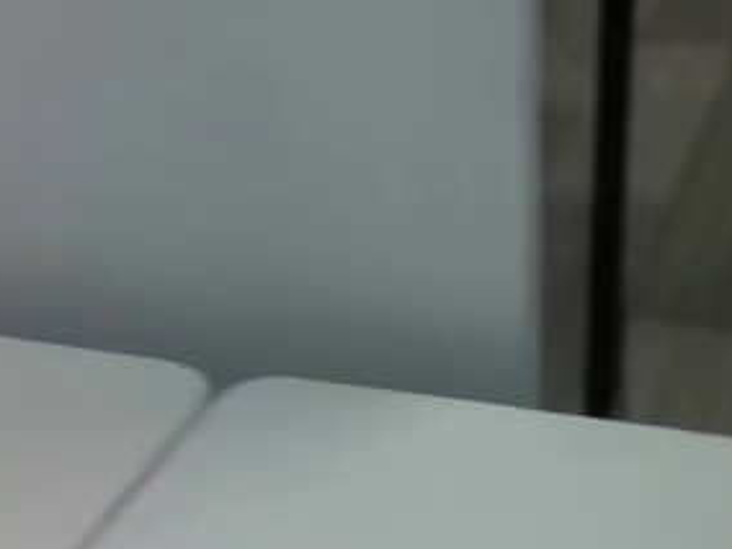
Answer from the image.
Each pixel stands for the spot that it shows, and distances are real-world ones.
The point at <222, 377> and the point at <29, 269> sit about 11.6 cm from each other.
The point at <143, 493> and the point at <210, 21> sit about 21.7 cm from each other.
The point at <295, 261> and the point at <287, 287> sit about 1.6 cm from each other.
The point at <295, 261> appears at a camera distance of 76.8 cm.
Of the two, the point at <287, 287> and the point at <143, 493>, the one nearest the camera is the point at <143, 493>.
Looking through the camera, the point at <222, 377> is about 81.0 cm away.
